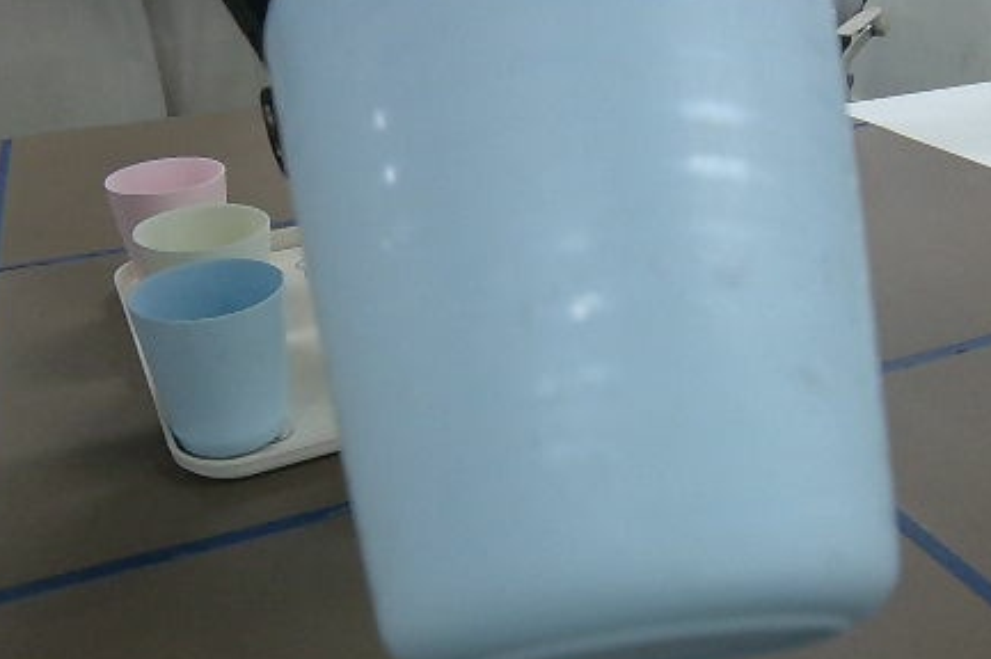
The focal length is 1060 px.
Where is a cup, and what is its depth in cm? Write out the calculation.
Location: (241, 358)
Edges: (204, 262), (215, 459)
Span in the image = sqrt((215 - 204)^2 + (459 - 262)^2) = 197 px
Real span: about 10.1 cm
Depth = focal length * real span / span in the image = 1060 * 10.1 / 197 = 54.3 cm
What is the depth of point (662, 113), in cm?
13.6
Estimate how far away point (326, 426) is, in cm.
56.2
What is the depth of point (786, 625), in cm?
13.3
